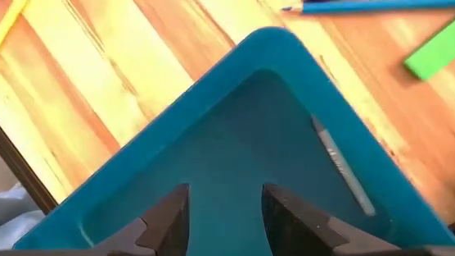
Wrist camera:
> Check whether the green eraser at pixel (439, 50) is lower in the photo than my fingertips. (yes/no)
no
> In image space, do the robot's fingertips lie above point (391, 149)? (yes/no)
no
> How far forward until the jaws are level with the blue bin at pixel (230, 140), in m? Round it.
0.11
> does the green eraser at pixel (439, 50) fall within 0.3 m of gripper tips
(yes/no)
yes
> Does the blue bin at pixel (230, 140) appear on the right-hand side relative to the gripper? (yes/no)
yes
